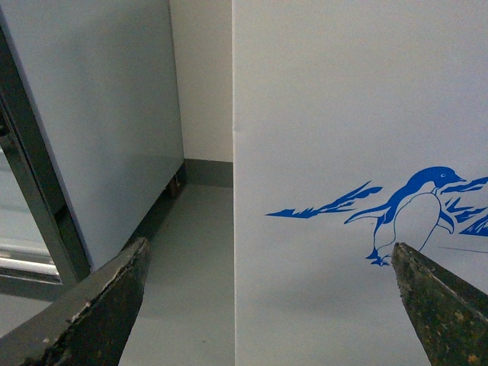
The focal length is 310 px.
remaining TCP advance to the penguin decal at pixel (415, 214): 170 millimetres
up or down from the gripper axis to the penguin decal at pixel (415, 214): Down
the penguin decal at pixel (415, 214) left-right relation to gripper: Right
